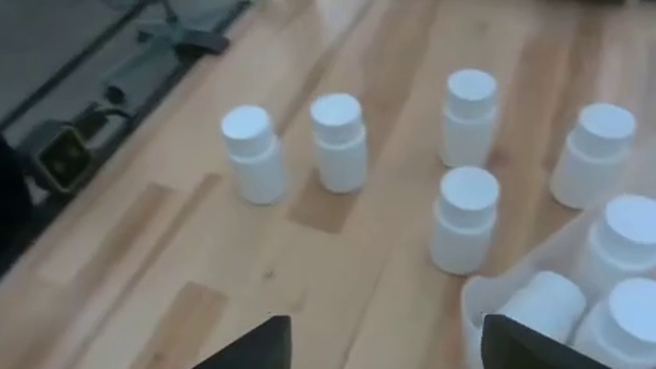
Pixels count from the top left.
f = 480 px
Would you be wrong to say the white cap at column 469, row 86 is in neither the centre nor the left of the picture? no
If the photo were cut vertically halfway between the white cap at column 469, row 86 and the bottle at column 255, row 147, would the bottle at column 255, row 147 be on the right or left piece? left
Which is safer from a crop that removes the bottom part of the photo, the white cap at column 469, row 86 or the bottle at column 255, row 147? the white cap
